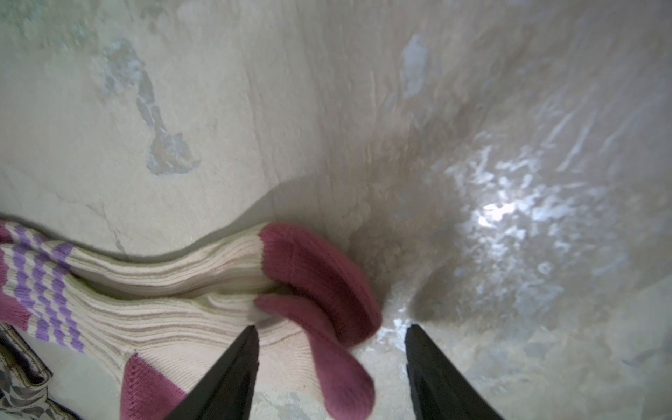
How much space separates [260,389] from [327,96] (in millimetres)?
168

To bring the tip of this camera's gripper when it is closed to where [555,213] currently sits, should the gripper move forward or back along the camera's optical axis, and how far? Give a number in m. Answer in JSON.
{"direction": "back", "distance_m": 0.019}

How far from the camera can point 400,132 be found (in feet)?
0.269

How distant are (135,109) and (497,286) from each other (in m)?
0.173

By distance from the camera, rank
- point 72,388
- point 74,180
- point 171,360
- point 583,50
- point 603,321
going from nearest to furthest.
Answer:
1. point 583,50
2. point 603,321
3. point 74,180
4. point 171,360
5. point 72,388

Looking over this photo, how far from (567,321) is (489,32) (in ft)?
0.319

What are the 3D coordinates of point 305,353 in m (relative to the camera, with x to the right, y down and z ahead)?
(-0.015, 0.075, 0.131)

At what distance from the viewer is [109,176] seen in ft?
0.433

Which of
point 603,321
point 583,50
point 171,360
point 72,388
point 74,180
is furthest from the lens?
point 72,388

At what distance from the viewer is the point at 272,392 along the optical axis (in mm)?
155

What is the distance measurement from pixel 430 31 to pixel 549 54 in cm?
3.2

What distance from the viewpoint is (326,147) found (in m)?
0.091

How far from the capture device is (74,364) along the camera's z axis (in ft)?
0.784

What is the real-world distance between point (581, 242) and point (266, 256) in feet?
0.398

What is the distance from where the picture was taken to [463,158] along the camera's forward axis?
79 mm

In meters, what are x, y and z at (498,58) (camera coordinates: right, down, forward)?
(0.048, -0.040, 0.068)

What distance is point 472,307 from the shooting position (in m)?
0.095

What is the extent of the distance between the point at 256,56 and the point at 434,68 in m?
0.063

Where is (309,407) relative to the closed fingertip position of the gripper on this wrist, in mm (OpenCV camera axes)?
(-15, 66, 53)

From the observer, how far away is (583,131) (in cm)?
6.8

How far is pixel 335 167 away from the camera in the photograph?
0.304ft

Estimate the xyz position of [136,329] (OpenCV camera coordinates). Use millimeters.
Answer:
(-141, 82, 170)

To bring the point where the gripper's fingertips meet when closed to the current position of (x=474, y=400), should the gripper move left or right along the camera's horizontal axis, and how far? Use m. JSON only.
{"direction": "right", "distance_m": 0.036}

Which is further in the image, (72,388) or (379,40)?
(72,388)

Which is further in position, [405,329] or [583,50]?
[405,329]

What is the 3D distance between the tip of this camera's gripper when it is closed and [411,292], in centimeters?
3.8
